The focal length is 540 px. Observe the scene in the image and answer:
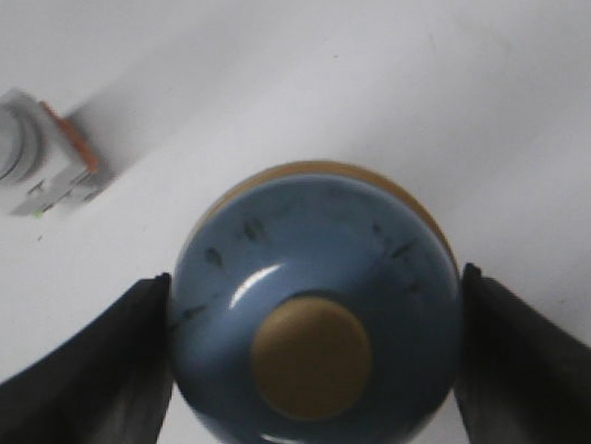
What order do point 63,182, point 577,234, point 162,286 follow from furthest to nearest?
1. point 577,234
2. point 63,182
3. point 162,286

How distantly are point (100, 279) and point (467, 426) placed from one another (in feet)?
0.58

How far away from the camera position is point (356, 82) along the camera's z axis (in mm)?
241

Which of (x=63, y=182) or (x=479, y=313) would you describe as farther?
(x=63, y=182)

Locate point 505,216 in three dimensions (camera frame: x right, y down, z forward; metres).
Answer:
(0.091, -0.002, 0.234)

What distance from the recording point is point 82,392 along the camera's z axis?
0.08m

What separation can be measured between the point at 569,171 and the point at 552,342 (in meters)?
0.17

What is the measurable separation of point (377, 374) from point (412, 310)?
1.2 centimetres

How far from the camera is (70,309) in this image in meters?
0.24

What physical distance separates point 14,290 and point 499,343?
0.22 metres

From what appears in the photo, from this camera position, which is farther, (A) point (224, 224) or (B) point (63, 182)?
(B) point (63, 182)

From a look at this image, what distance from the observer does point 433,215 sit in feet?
0.77

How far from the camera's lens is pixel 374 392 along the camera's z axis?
3.60 inches

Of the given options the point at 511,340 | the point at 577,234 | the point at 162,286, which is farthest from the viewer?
the point at 577,234

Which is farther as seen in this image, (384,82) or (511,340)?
(384,82)

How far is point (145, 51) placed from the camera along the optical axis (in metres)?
0.25

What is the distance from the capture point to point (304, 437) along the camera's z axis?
0.304 ft

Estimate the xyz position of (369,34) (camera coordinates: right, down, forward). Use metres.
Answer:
(0.034, -0.085, 0.243)

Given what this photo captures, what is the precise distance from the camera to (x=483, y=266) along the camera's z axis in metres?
0.23

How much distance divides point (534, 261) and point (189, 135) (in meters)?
0.16

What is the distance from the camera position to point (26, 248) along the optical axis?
0.24 metres

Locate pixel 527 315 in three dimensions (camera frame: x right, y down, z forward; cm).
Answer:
(4.0, 1.6, 9.4)
